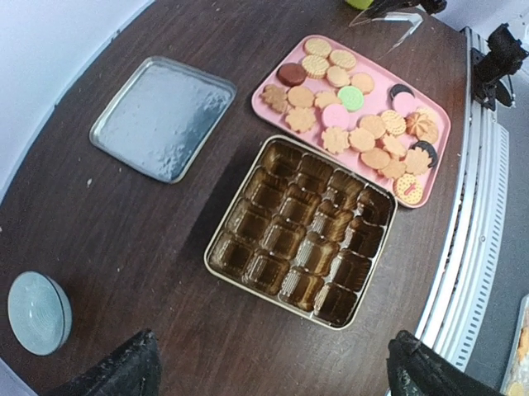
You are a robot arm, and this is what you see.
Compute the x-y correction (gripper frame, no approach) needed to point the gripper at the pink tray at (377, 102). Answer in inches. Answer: It's 6.7 in right and 2.8 in up in the gripper's frame.
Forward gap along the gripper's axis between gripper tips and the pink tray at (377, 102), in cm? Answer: Estimated 39.0 cm.
